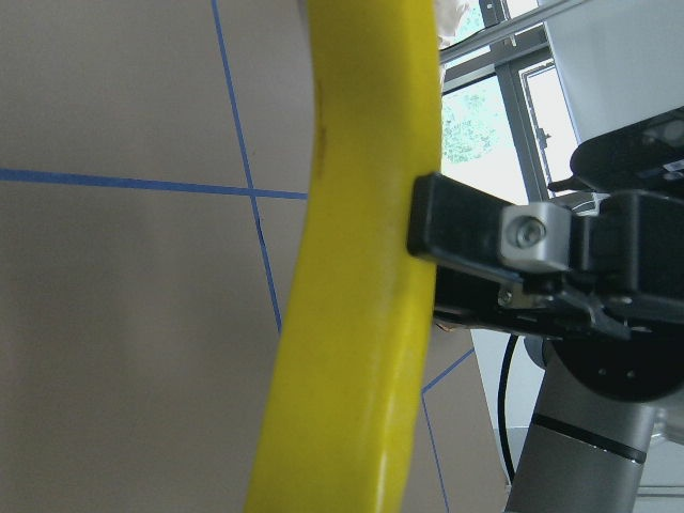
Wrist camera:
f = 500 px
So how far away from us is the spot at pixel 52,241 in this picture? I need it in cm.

42.7 cm

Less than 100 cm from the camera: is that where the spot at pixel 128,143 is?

yes

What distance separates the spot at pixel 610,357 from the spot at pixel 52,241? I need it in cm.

42.7 cm

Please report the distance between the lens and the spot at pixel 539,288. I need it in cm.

13.9 cm

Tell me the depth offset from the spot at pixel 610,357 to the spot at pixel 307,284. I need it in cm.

-8.1 cm

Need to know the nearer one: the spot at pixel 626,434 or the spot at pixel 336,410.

the spot at pixel 336,410

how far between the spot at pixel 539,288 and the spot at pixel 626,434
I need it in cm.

19.3 cm

